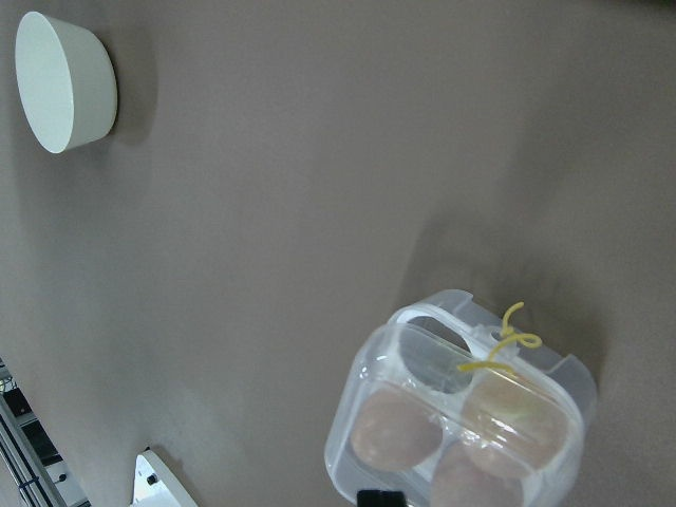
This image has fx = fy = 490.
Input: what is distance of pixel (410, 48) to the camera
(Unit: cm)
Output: Roughly 24.5 cm.
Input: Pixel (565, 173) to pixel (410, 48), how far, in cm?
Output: Approximately 9.8 cm.
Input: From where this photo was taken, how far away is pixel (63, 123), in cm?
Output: The camera is 42.7 cm from pixel (63, 123).
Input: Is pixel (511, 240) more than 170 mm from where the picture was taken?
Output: yep
